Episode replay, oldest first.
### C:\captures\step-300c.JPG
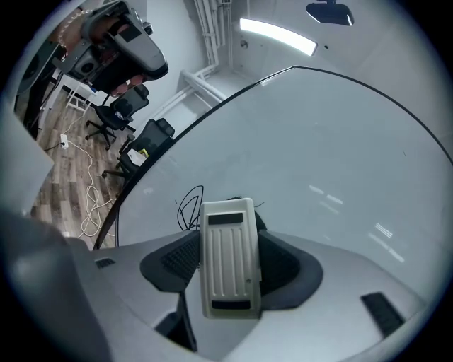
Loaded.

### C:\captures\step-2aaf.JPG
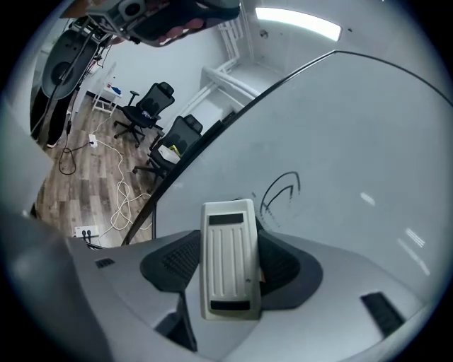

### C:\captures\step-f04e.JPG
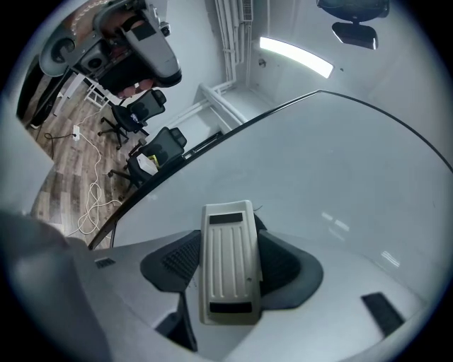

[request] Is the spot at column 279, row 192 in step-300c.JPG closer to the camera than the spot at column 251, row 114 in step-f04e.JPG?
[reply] yes
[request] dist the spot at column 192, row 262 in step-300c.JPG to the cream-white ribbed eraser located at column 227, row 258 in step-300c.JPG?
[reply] approximately 30 millimeters
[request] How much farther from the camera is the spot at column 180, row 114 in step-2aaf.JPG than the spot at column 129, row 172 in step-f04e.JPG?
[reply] 1089 millimeters
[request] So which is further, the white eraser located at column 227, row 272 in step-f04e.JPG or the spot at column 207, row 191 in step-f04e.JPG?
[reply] the spot at column 207, row 191 in step-f04e.JPG
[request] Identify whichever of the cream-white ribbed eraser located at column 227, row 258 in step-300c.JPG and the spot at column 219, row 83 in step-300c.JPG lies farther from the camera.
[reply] the spot at column 219, row 83 in step-300c.JPG
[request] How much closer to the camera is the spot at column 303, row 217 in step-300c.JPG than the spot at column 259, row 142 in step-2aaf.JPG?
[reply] 75 millimeters
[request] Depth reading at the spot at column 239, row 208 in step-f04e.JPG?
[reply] approximately 97 millimeters
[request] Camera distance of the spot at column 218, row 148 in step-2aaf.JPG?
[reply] approximately 233 millimeters
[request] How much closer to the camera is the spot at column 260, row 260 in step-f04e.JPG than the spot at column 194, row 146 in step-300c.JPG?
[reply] 158 millimeters
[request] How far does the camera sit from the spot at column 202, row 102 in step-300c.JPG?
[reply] approximately 2237 millimeters
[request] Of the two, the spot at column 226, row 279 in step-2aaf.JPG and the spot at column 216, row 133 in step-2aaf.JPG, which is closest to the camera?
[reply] the spot at column 226, row 279 in step-2aaf.JPG
